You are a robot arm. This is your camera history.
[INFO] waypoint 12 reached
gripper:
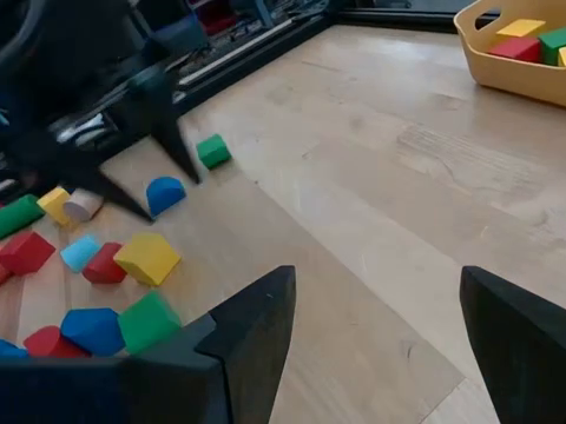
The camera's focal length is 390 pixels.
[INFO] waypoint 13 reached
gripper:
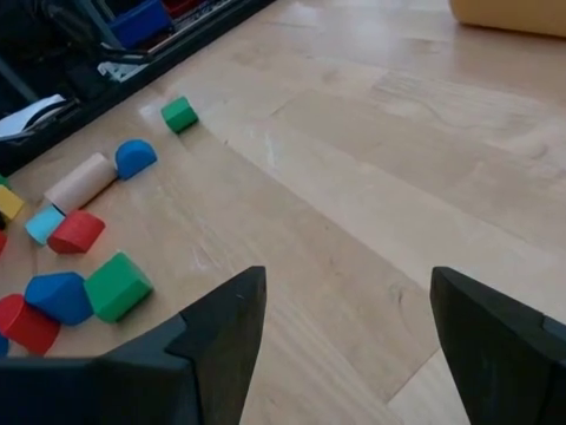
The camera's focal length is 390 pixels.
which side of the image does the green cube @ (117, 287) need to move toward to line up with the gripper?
right

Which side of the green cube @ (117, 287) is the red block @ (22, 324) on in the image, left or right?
left

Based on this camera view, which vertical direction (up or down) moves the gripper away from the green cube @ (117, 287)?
up

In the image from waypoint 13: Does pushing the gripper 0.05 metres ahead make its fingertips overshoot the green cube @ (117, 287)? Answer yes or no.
no

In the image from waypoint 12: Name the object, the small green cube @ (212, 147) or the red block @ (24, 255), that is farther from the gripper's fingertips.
the red block

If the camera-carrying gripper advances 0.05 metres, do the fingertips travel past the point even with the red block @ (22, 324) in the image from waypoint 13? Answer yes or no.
no

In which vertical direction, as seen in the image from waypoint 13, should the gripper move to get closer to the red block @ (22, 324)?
down

